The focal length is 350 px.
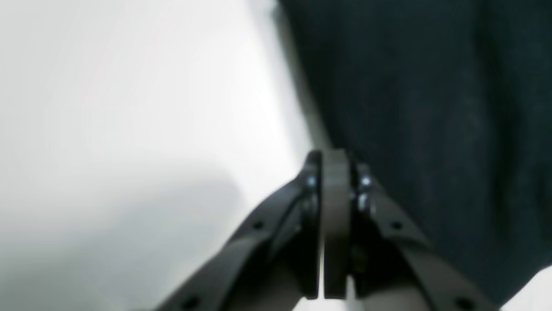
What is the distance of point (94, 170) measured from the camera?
15.6cm

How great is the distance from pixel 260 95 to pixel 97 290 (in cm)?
10.7

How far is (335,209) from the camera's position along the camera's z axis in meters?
0.097

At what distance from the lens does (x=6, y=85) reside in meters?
0.156

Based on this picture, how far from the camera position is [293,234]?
8.8 cm

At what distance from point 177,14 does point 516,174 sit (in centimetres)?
17.8

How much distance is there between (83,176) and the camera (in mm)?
156

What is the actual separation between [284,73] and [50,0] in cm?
9.7

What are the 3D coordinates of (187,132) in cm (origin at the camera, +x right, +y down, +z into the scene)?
(-3.7, -0.9, 15.8)

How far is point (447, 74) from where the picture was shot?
16.8cm

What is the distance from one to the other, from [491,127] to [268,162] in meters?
0.116

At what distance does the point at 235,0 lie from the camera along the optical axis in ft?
0.532

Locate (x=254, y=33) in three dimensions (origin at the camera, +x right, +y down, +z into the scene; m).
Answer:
(-0.008, -0.054, 0.162)

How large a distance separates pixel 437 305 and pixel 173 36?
14.6 centimetres

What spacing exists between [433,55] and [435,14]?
0.021m

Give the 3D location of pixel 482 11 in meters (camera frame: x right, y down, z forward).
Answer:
(0.108, -0.076, 0.170)

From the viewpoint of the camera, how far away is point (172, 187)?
15.6 cm

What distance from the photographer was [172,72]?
15.8cm
